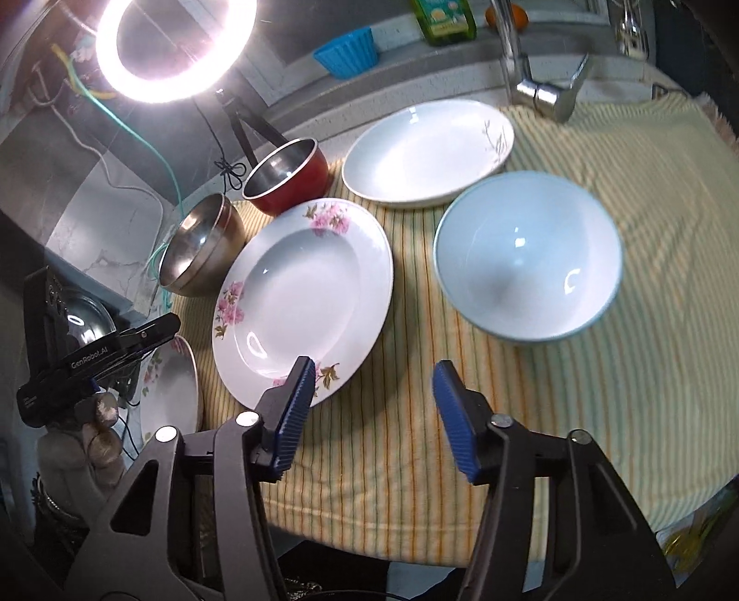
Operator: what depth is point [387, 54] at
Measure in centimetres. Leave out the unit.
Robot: 38.5
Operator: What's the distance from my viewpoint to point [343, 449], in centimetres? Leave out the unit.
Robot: 18.6
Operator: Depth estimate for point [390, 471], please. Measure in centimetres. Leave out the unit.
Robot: 16.6
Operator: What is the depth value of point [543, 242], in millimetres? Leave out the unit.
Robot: 167
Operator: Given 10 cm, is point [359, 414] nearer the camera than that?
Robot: No.
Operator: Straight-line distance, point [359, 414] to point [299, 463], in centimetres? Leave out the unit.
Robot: 6.8
